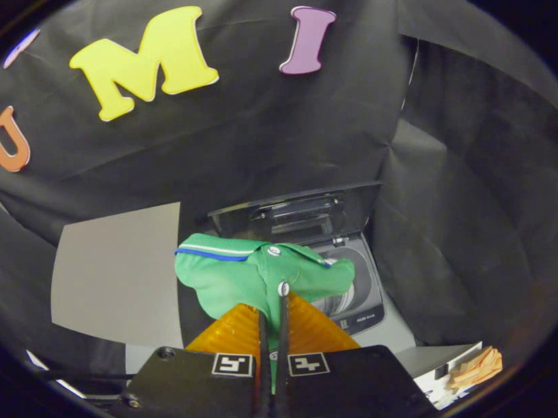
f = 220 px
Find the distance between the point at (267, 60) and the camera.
18.5 in.
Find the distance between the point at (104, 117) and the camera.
16.8 in.
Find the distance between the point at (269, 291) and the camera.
5.0 in.
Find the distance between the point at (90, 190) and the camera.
26.2 in.
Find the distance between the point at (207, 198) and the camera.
37.8 in.
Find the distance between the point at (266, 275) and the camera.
5.4 in.
